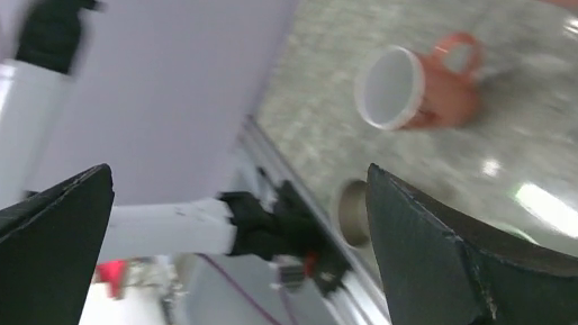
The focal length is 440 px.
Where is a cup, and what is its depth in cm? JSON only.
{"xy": [427, 99], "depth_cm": 40.4}
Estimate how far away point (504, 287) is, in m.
0.065
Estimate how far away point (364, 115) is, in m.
0.454
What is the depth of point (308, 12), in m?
0.754
